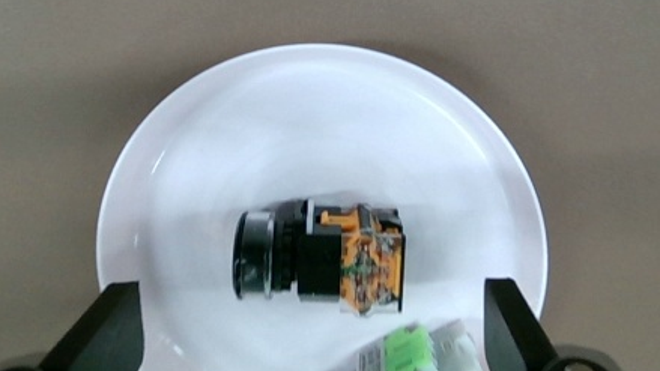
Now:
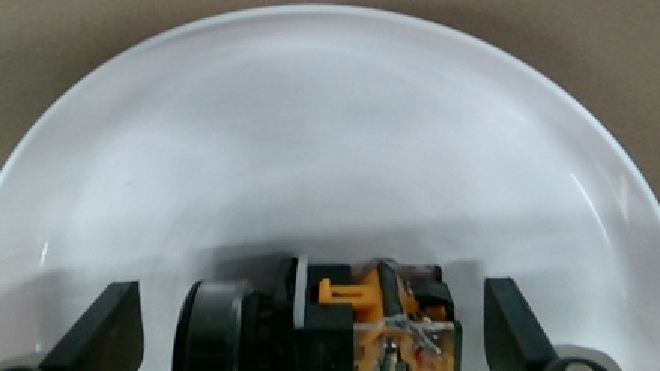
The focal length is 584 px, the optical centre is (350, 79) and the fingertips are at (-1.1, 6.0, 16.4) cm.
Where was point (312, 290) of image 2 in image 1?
[317, 216]
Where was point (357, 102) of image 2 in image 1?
[346, 104]
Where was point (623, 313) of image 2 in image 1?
[511, 240]
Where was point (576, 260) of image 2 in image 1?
[482, 206]
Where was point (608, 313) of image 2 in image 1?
[502, 240]
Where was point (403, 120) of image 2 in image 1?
[376, 115]
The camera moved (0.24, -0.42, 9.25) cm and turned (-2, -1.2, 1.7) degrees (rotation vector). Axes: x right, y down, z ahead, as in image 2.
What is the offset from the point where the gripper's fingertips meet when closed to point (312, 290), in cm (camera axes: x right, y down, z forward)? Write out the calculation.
Same point in image 1: (317, 216)
Lens distortion: small
Without the rotation = (317, 216) rotated by (2, 1.2, -1.7) degrees = (333, 195)
Shift in y = 195 − 290 = -95 px
Pixels from centre = 195 − 79 = 116 px
Depth = (focal length × move down − pixels from centre × move ahead) ÷ shift = (584 × (-0.42) − 116 × 9.25) ÷ (-95) = (-245.28 − 1073) ÷ (-95) = -1318.28 ÷ (-95) = 13.9 cm
Right of the camera = (x − centre x) × depth ÷ focal length = (312 − 350) × 13.9 ÷ 584 = -0.9 cm
Down from the camera = (y − centre y) × depth ÷ focal length = (290 − 79) × 13.9 ÷ 584 = 5.0 cm
Offset = (right, down, depth) − fingertips = (-0.9, 5.0, 13.9) − (-1.1, 6.0, 16.4) = (0.2, -1.0, -2.5) cm
Between the fingers? maybe
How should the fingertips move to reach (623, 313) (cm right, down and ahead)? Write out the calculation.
Same point in image 1: (511, 240)
Lens distortion: small
Without the rotation = (511, 240) rotated by (2, 1.2, -1.7) degrees = (527, 214)
Shift in y = 214 − 313 = -99 px
Pixels from centre = 214 − 79 = 135 px
Depth = (focal length × move down − pixels from centre × move ahead) ÷ shift = (584 × (-0.42) − 135 × 9.25) ÷ (-99) = (-245.28 − 1248.75) ÷ (-99) = -1494.03 ÷ (-99) = 15.1 cm
Right of the camera = (x − centre x) × depth ÷ focal length = (623 − 350) × 15.1 ÷ 584 = 7.1 cm
Down from the camera = (y − centre y) × depth ÷ focal length = (313 − 79) × 15.1 ÷ 584 = 6.1 cm
Offset = (right, down, depth) − fingertips = (7.1, 6.1, 15.1) − (-1.1, 6.0, 16.4) = (8.2, 0.1, -1.3) cm
Between the fingers? no
